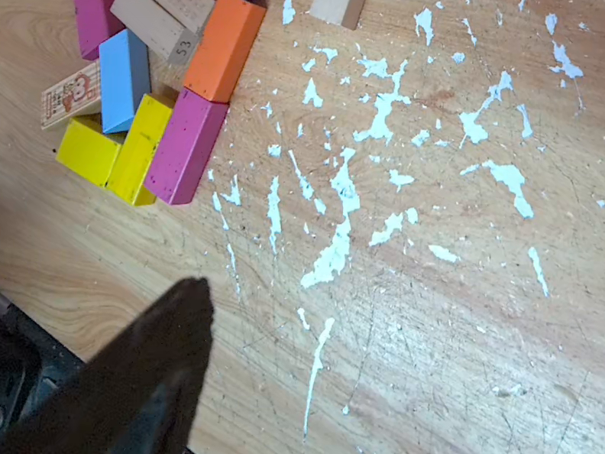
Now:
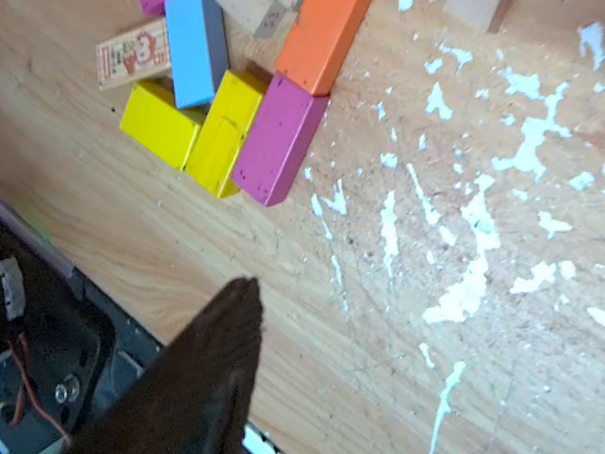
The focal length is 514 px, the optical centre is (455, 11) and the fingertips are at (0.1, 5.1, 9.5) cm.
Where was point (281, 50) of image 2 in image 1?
[188, 69]
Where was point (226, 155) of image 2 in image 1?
[141, 166]
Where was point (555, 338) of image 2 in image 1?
[404, 279]
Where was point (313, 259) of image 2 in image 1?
[212, 250]
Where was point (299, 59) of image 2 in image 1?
[202, 73]
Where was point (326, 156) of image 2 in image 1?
[225, 157]
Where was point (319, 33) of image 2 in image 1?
[217, 49]
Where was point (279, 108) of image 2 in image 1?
[183, 116]
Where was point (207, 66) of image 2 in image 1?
[129, 92]
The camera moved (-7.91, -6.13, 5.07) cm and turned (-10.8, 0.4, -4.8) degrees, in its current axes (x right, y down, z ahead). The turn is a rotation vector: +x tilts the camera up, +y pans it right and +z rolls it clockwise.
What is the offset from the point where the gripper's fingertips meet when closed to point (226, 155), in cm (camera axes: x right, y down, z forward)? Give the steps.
Same point in image 1: (141, 166)
Lens distortion: small
Corrected for the turn = (141, 166) rotated by (10.8, -0.4, 4.8) degrees = (139, 40)
Disparity in y = 40 - 155 = -115 px
Pixels from centre = 40 - 11 = 29 px
Depth = (focal length * move down - pixels from centre * move ahead) / disparity = (514 * (-6.13) - 29 * 5.07) / (-115) = (-3150.82 - 147.03) / (-115) = -3297.85 / (-115) = 28.7 cm
Right of the camera: about -12.8 cm
Down from the camera: about 7.5 cm
Offset = (right, down, depth) - fingertips = (-12.8, 7.5, 28.7) - (0.1, 5.1, 9.5) = (-12.9, 2.4, 19.2) cm
Between the fingers? no
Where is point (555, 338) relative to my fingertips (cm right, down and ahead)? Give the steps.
Same point in image 1: (404, 279)
Lens distortion: small
Corrected for the turn = (404, 279) rotated by (10.8, -0.4, 4.8) degrees = (387, 161)
Disparity in y = 161 - 338 = -177 px
Pixels from centre = 161 - 11 = 150 px
Depth = (focal length * move down - pixels from centre * move ahead) / disparity = (514 * (-6.13) - 150 * 5.07) / (-177) = (-3150.82 - 760.5) / (-177) = -3911.32 / (-177) = 22.1 cm
Right of the camera: about 4.3 cm
Down from the camera: about 13.1 cm
Offset = (right, down, depth) - fingertips = (4.3, 13.1, 22.1) - (0.1, 5.1, 9.5) = (4.2, 8.0, 12.6) cm
Between the fingers? no
